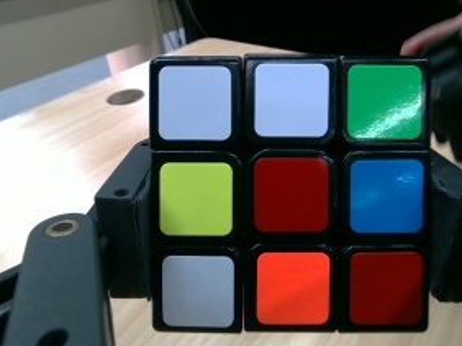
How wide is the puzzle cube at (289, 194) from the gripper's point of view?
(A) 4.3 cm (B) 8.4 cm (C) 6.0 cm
C
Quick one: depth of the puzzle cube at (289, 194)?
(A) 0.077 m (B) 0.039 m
A
